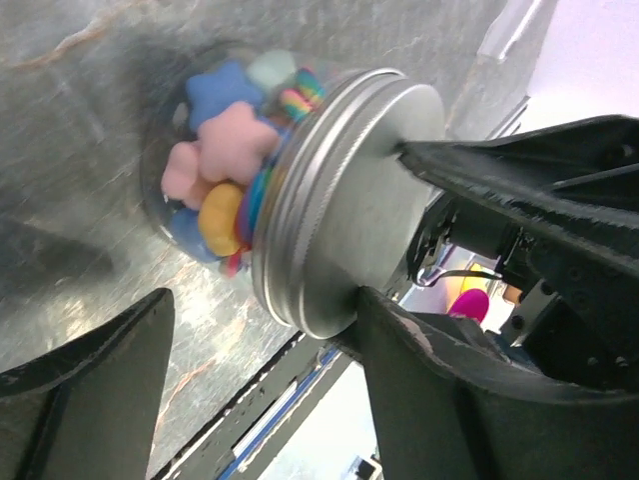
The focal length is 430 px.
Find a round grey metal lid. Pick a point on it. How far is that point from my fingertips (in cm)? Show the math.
Where the fingertips would meet: at (262, 295), depth ≈ 14.9 cm
Round grey metal lid: at (344, 199), depth ≈ 11.1 cm
Ahead = object depth − fingertip depth = 11.1 − 14.9 = -3.8 cm
Right of the fingertips ≈ 2.2 cm
Down from the fingertips ≈ -2.9 cm
Straight-line distance = √(ahead² + right² + down²) = √((-3.8)² + 2.2² + (-2.9)²) = 5.3 cm
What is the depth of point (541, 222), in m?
0.105
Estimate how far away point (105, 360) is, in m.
0.087
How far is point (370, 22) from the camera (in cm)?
21.0
